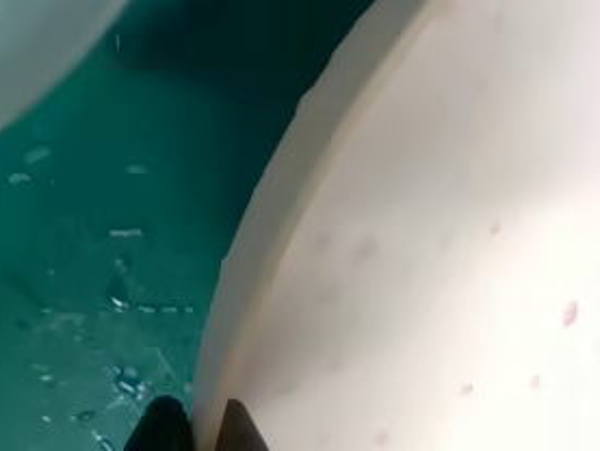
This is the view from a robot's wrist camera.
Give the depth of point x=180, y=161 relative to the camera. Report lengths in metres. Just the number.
0.158

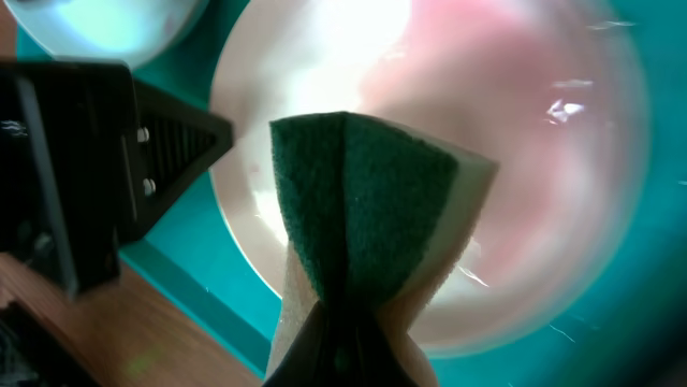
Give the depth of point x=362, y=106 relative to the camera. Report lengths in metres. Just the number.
0.175

